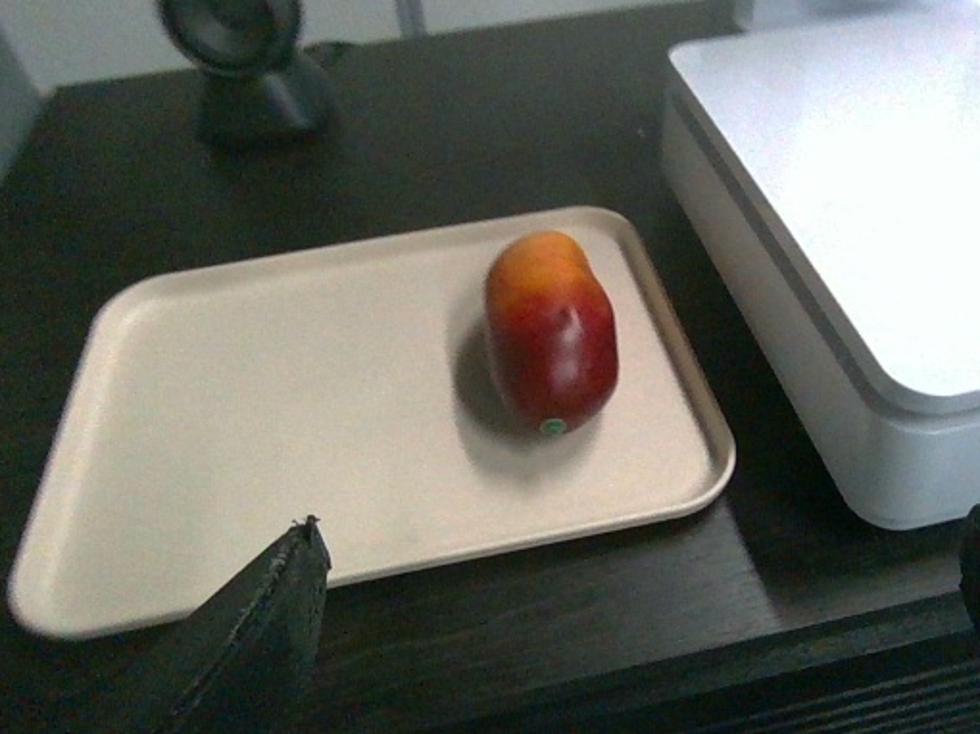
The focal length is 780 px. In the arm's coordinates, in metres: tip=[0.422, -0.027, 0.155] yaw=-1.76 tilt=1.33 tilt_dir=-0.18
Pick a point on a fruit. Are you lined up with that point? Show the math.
Fruit: pixel (554, 360)
Where the gripper would land, going straight down: below the picture
Offset right in the picture ≈ -0.021 m
Offset up in the picture ≈ 0.183 m
Picture right, in the arm's axes = (cos(yaw), sin(yaw)) = (cos(-1.76), sin(-1.76)) = (-0.188, -0.982)
Picture up, in the arm's axes = (-sin(yaw), cos(yaw)) = (0.982, -0.188)
Move = offset right × picture right + offset up × picture up = -0.021 × (-0.188, -0.982) + 0.183 × (0.982, -0.188) = (0.184, -0.014) m
New position = tip + move = (0.422, -0.027) + (0.184, -0.014) = (0.606, -0.041) m
Distance to move = √(0.184² + (-0.014)²) = 0.185 m
Lined up (within 0.02 m)? 0.185 ≥ 0.02, so no
